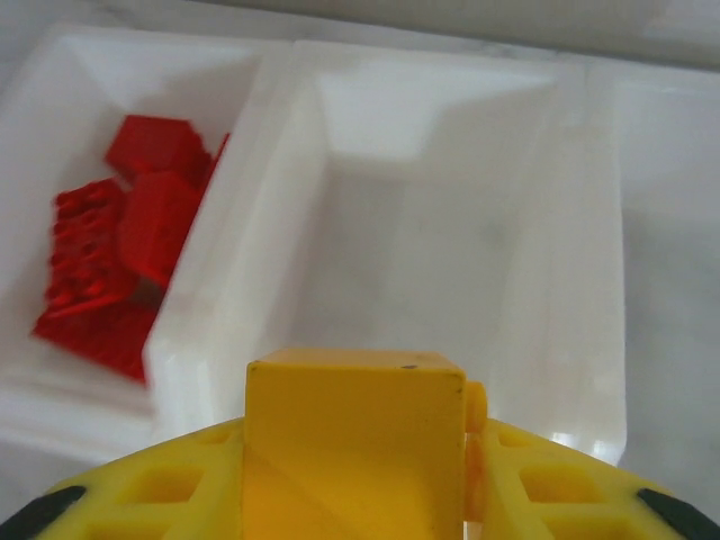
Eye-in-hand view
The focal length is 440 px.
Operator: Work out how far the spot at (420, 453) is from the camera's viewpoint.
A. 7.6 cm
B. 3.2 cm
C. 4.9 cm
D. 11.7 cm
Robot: A
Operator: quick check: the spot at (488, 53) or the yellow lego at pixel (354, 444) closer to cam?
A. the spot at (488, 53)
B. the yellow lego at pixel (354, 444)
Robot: B
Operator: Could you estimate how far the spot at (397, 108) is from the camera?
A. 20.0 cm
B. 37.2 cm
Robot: A
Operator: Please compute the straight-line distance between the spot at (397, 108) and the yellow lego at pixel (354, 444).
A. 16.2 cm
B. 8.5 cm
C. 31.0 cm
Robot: A
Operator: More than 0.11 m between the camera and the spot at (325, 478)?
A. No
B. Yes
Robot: A
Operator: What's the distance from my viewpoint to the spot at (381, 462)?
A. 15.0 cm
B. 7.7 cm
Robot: B
